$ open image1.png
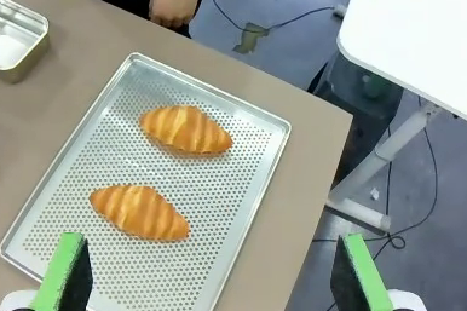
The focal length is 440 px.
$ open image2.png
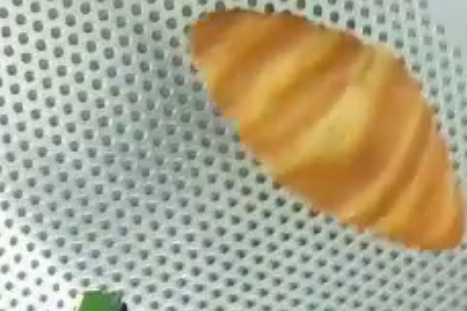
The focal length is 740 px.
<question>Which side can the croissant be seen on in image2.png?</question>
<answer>Right</answer>
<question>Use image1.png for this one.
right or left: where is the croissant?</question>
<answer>Left</answer>
